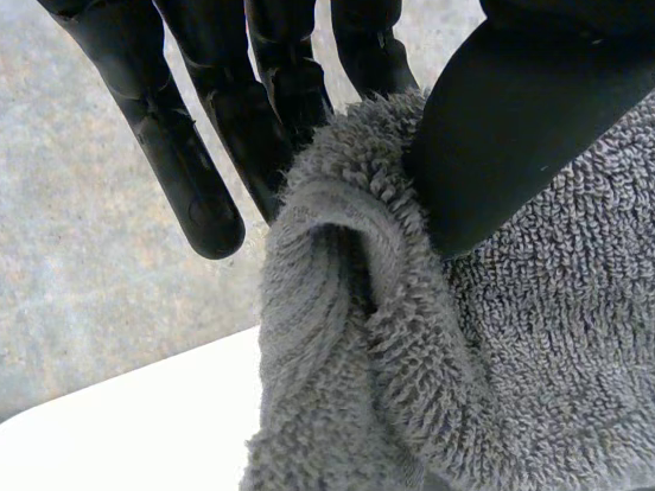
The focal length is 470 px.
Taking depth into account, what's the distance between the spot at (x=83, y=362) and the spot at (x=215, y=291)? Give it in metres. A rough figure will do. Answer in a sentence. The estimated distance from the spot at (x=215, y=291) to the spot at (x=83, y=362) is 0.19 metres.
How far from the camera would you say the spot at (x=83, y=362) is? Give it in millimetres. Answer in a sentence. The range from the camera to the spot at (x=83, y=362) is 636 millimetres.
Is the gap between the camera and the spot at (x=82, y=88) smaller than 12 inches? no
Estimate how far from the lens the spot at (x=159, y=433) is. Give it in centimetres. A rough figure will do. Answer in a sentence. Measured from the camera, the spot at (x=159, y=433) is 48 centimetres away.
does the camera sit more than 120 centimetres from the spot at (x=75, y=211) no
